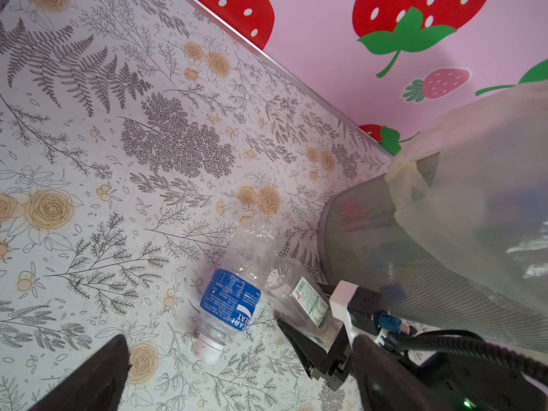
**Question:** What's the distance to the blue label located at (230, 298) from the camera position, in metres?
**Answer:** Around 0.258 metres.

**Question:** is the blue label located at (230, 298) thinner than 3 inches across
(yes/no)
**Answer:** yes

